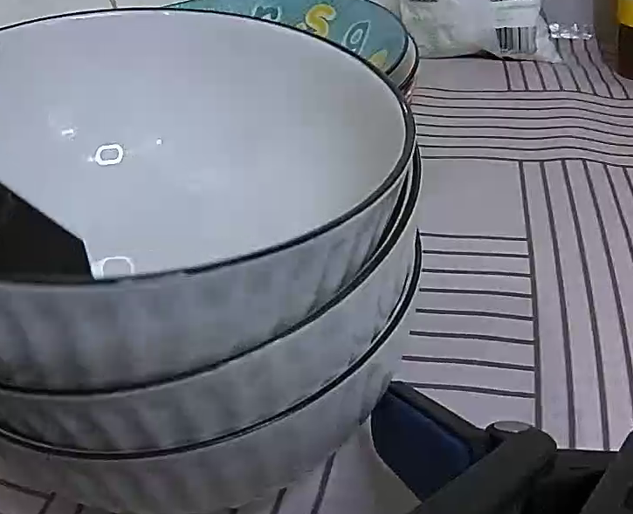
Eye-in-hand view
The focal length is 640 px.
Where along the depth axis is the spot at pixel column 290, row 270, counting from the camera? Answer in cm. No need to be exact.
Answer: Approximately 9 centimetres
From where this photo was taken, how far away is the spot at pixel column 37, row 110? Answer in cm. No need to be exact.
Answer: Approximately 15 centimetres
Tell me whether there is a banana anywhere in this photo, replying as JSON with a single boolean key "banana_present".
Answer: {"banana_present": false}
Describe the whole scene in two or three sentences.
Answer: Three white bowls with dark rims are stacked in the foreground, with black gripper parts visible at the left and lower right. Behind them are a teal piece of dishware with colorful lettering and a pale plastic package with a barcode. Everything is set out on a light cloth with dark stripes.
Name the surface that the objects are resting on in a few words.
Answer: A light cloth with dark stripes
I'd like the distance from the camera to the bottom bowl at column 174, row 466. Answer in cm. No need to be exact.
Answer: Approximately 11 centimetres
